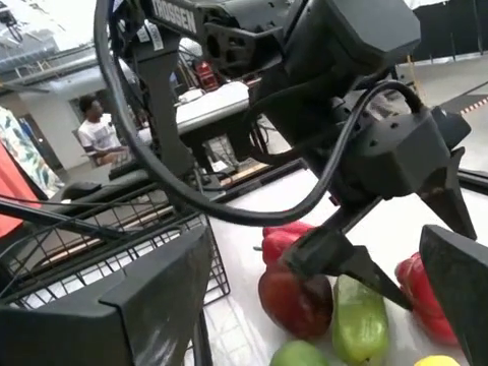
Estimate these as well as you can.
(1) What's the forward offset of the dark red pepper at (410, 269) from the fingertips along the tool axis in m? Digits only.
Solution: 0.134
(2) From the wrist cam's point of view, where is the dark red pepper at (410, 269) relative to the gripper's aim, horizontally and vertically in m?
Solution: right by 0.092, down by 0.105
